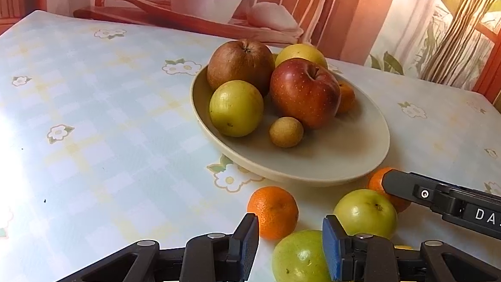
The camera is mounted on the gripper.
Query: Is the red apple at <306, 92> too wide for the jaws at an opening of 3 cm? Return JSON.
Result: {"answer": true}
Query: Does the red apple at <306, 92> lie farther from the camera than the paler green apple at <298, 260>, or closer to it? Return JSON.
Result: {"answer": "farther"}
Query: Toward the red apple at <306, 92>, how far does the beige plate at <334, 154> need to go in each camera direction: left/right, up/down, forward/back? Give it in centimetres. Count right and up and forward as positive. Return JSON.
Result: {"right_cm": -2.8, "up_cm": 5.3, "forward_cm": -2.9}
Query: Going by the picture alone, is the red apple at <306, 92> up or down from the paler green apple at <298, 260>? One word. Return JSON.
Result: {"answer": "up"}
